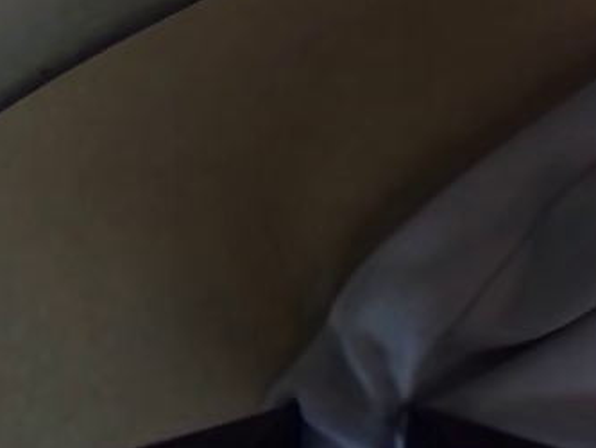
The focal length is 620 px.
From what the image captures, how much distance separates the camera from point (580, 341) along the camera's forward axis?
0.377ft

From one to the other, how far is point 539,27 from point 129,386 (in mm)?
127

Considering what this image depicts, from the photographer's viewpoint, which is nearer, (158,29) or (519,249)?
(519,249)

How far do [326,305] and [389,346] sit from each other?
1.5 cm

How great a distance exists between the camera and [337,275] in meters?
0.124

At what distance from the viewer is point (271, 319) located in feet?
0.400

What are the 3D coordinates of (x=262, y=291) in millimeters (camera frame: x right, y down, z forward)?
(-7, 13, 124)

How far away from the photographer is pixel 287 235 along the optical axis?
127 mm

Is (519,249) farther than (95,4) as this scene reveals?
No

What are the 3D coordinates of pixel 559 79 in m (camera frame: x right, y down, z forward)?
(0.062, -0.035, 0.136)

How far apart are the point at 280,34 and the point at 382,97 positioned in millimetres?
29

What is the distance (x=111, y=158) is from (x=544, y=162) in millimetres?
96

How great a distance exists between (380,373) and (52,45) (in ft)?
0.419

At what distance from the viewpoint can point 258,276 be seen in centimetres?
12.5

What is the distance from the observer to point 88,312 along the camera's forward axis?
12.4 centimetres

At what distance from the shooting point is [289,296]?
12.4cm

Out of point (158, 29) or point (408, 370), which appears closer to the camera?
point (408, 370)

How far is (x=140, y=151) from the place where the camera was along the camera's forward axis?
5.28 inches

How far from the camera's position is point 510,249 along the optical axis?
0.402 ft

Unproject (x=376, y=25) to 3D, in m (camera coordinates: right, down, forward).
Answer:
(0.018, -0.047, 0.142)
